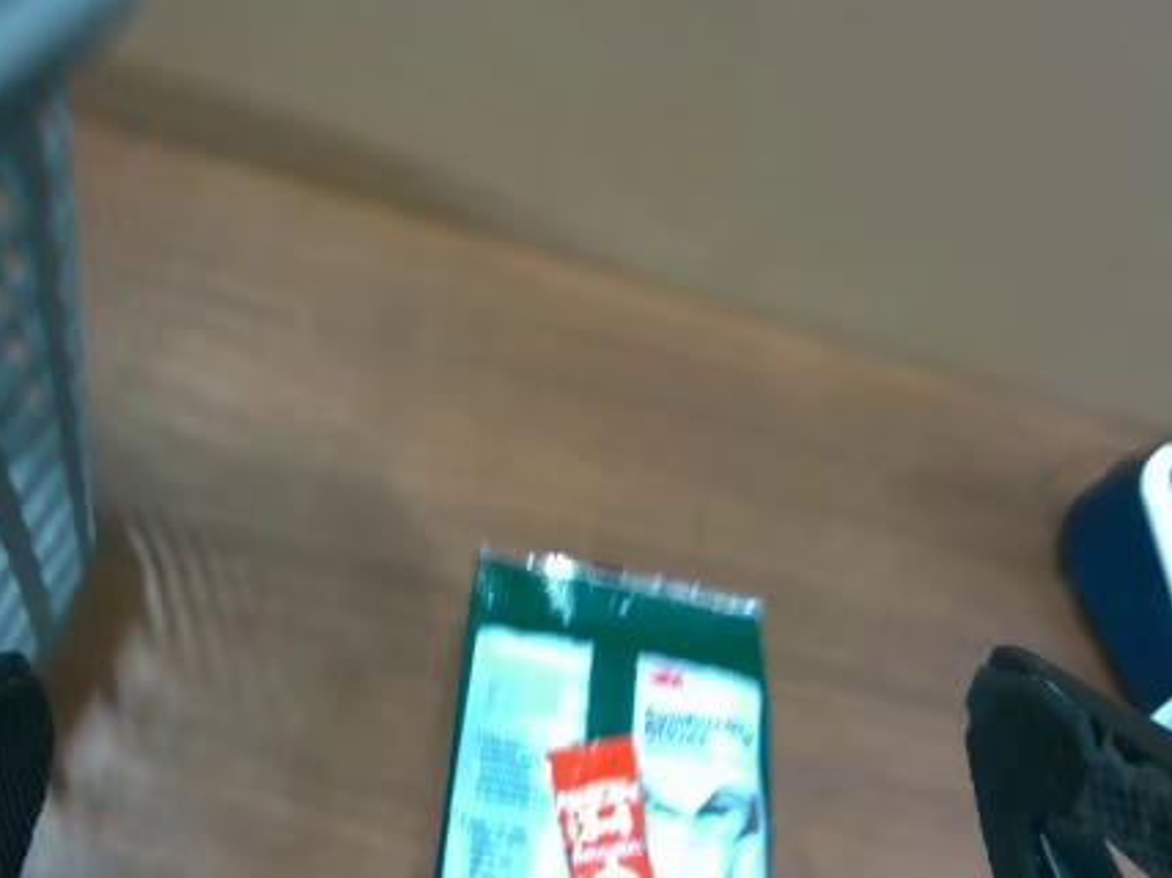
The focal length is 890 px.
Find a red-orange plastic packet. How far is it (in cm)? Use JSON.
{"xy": [596, 780], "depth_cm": 31.5}
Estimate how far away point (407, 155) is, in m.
0.536
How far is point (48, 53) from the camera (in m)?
0.181
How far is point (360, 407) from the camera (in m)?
0.463
